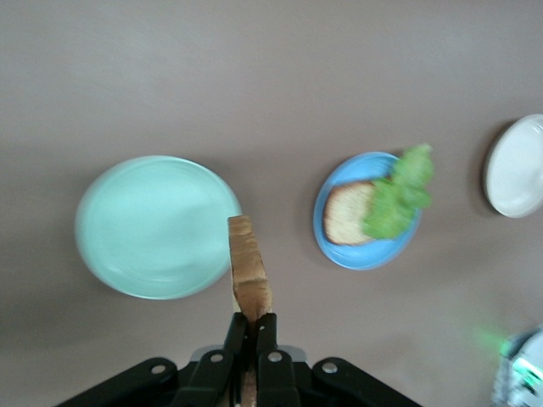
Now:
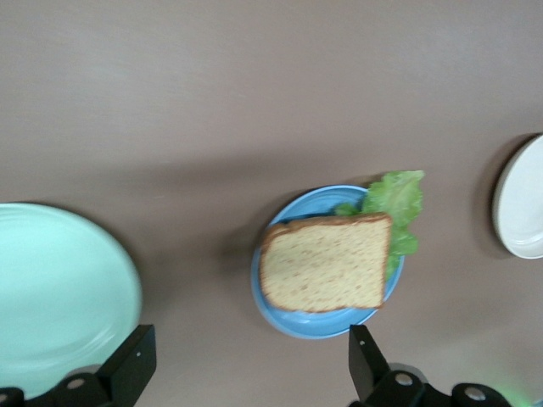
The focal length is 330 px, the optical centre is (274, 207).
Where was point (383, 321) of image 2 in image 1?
[404, 262]
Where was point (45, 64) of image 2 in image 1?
[189, 67]
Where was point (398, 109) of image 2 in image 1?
[416, 100]
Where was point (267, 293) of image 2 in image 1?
[327, 231]
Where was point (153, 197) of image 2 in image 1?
[249, 161]
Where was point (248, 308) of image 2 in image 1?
[307, 247]
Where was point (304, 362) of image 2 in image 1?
[343, 292]
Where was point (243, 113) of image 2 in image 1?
[311, 102]
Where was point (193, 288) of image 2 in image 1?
[270, 230]
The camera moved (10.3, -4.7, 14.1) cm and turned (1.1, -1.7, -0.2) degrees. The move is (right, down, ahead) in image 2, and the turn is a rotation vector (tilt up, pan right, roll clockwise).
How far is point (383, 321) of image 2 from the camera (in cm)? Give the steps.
Same point in image 1: (404, 262)
Lens distortion: small
With the camera's turn undone = (404, 262) rotated by (-1.1, 1.7, 0.2) degrees = (416, 270)
Shift in y = 270 - 321 = -51 px
Pixels from centre = 270 - 207 = 63 px
Depth = (focal length * move down - pixels from centre * move ahead) / shift = (330 * (-4.7) - 63 * 14.1) / (-51) = (-1551 - 888.3) / (-51) = -2439.3 / (-51) = 47.8 cm
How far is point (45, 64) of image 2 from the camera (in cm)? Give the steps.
Same point in image 1: (189, 67)
Lens distortion: small
With the camera's turn undone = (189, 67) rotated by (-1.1, 1.7, 0.2) degrees = (200, 75)
Shift in x = 200 - 45 = 155 px
Pixels from centre = 200 - 274 = -74 px
Depth = (focal length * move right - pixels from centre * move ahead) / shift = (330 * 10.3 - (-74) * 14.1) / 155 = (3399 - (-1043.4)) / 155 = 4442.4 / 155 = 28.7 cm
